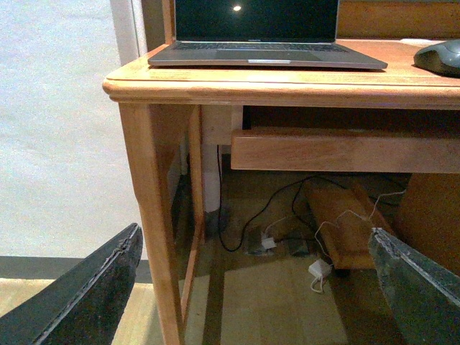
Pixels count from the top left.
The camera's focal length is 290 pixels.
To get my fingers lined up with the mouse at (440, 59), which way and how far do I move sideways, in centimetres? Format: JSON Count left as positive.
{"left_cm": -24.3}
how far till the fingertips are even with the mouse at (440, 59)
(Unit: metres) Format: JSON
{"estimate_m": 0.286}
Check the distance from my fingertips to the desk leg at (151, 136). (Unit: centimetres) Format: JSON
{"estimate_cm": 27.2}
